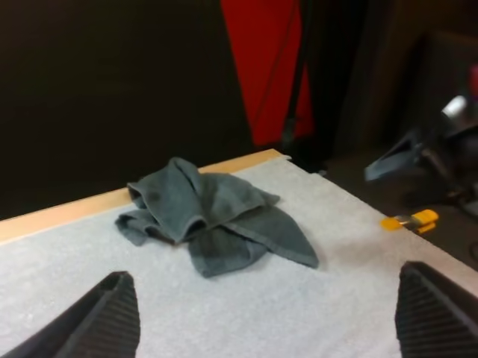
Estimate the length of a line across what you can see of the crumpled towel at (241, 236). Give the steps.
Physical size ≈ 32.3 cm
Edges: (127, 184), (305, 266)
Apparent size = √((305 − 127)² + (266 − 184)²) = 196 px
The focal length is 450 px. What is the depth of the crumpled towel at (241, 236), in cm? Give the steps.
Distance from the camera = focal length × physical size ÷ apparent size = 450 × 32.3 ÷ 196 = 74.2 cm
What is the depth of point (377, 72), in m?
1.416
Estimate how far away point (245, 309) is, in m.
0.590
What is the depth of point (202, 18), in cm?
133.6
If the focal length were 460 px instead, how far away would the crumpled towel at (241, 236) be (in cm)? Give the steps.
Distance from the camera = focal length × physical size ÷ apparent size = 460 × 32.3 ÷ 196 = 75.8 cm
